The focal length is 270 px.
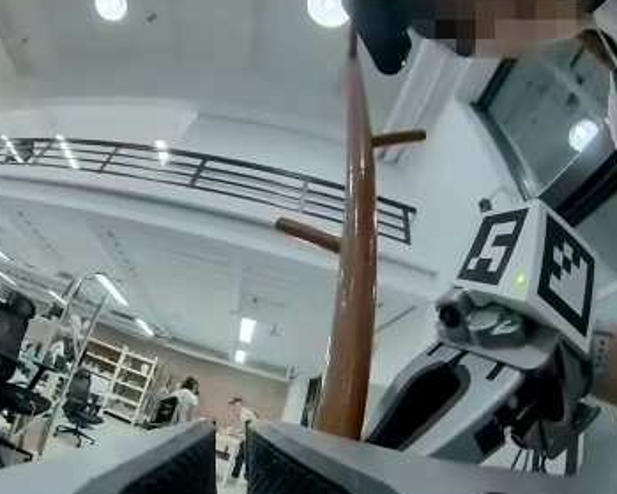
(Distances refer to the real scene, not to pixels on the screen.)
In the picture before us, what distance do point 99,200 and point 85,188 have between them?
297mm

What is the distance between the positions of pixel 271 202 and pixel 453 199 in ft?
6.41

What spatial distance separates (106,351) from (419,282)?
564.2 centimetres

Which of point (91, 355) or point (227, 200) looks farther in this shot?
point (91, 355)

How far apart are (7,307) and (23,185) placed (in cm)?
208.2

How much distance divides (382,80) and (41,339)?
5.20 metres

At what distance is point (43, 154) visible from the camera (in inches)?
105.05

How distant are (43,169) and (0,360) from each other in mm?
2616

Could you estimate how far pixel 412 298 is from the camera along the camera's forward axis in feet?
9.18

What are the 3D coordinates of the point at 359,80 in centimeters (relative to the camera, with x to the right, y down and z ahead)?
(10.4, -30.0, 47.5)

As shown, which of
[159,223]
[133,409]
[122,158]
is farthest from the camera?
[133,409]

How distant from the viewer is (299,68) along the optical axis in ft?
12.09

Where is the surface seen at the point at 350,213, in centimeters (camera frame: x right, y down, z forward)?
(4.0, -3.2, 26.2)

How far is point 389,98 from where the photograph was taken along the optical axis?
3903 millimetres

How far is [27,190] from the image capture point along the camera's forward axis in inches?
83.33

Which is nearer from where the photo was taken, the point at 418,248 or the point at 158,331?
the point at 418,248

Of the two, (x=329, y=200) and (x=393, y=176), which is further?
(x=393, y=176)

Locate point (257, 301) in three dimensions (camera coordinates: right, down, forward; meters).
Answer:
(-0.749, 0.818, 3.900)

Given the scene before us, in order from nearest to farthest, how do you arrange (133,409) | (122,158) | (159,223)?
(159,223) → (122,158) → (133,409)

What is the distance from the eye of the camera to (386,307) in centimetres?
334.1

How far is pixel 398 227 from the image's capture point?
3385mm

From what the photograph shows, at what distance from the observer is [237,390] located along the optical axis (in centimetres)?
455.4

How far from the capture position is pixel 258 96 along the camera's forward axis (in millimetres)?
3876
